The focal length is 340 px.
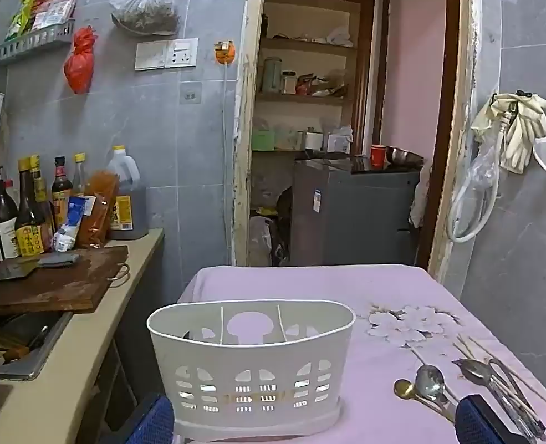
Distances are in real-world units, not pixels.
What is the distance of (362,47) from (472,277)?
167.6cm

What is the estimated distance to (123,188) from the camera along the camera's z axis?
82.8 cm

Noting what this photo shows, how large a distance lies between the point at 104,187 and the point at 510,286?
122.3 cm

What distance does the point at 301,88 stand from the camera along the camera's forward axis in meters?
2.158

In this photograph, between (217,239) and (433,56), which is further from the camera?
(433,56)

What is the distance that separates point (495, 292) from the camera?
95.4 centimetres

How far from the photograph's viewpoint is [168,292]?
101.1 cm

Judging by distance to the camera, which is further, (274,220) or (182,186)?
(274,220)

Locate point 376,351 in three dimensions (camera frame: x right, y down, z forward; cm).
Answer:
(14.3, 17.8, 43.5)

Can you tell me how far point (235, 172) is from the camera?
3.158 ft

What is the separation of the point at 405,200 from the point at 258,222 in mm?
863

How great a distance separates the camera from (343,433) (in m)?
0.295

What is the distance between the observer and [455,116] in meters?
1.019

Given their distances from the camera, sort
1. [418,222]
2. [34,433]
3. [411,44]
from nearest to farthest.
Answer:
[34,433] → [418,222] → [411,44]

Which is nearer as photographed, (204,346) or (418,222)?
(204,346)

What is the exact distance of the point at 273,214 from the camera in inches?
84.91

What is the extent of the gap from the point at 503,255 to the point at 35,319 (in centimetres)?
125.9

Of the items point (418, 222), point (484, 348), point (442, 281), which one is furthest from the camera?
point (418, 222)

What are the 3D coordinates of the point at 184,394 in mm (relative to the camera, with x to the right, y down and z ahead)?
(-85, 151, 275)

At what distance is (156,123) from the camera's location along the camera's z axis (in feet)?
2.894

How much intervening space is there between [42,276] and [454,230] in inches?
47.97

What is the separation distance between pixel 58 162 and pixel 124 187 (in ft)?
0.778

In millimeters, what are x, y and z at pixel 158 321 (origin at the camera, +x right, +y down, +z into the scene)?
(-106, 86, 290)
